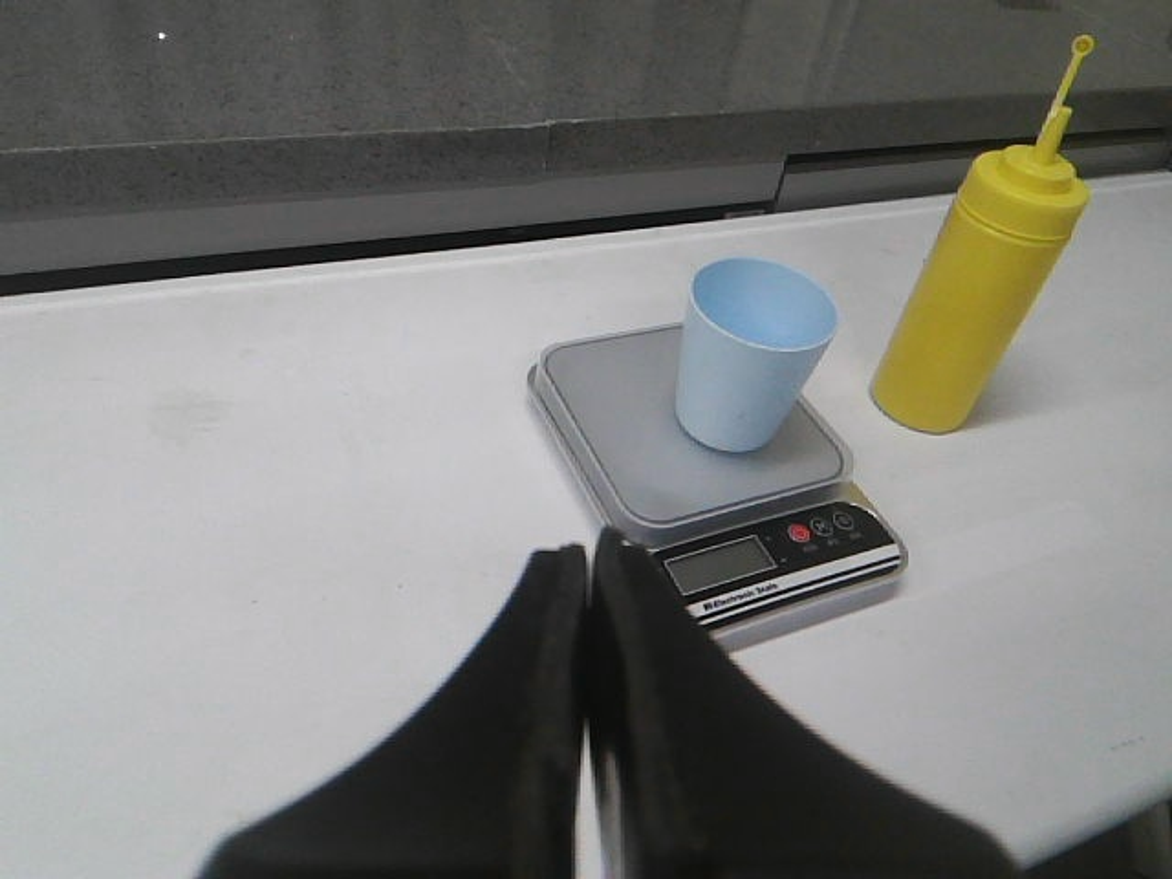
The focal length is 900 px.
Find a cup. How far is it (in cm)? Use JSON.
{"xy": [749, 354], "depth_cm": 42.0}
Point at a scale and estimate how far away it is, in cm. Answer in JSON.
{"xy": [718, 460], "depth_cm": 47.7}
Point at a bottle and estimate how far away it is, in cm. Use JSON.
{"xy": [971, 292], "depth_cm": 50.5}
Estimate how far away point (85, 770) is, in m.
0.353
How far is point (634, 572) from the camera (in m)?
0.113
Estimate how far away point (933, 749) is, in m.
0.408
